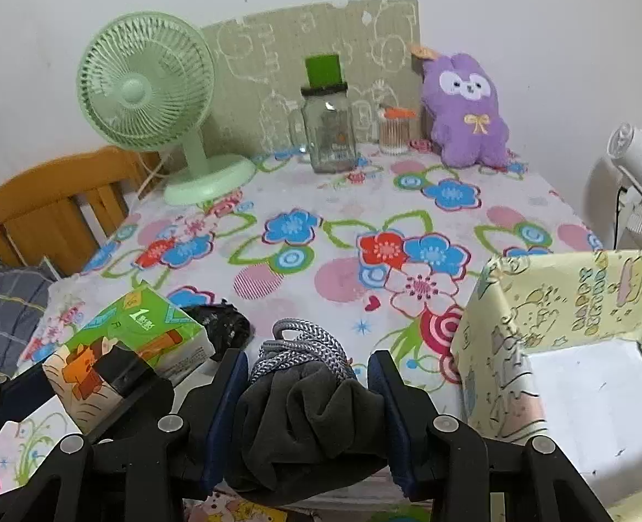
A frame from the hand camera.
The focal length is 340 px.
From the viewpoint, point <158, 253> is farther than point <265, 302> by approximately 10.0 cm.
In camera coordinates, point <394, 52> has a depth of 51.7 cm.
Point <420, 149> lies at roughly 56.5 cm from the camera.
